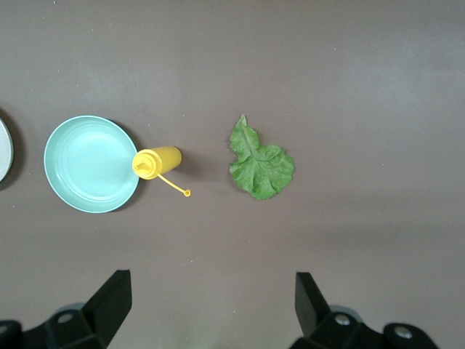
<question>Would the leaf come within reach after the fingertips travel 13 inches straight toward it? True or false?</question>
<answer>False.</answer>
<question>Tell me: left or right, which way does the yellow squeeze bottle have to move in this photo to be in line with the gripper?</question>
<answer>Right.</answer>
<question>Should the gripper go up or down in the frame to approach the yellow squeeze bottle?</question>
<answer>Up.</answer>
